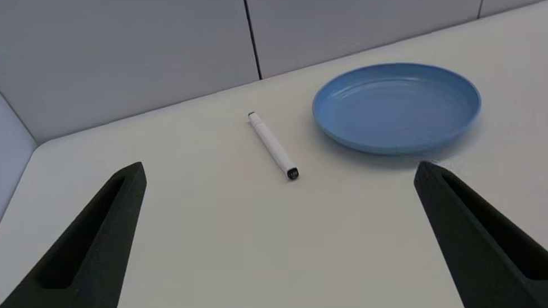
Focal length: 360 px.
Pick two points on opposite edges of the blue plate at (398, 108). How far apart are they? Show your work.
Real span ≈ 19.5 cm
Edges: (312, 108), (479, 108)
Apparent span = 479 − 312 = 167 px
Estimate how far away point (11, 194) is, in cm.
51.8
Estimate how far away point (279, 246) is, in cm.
35.2
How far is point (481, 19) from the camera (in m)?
0.63
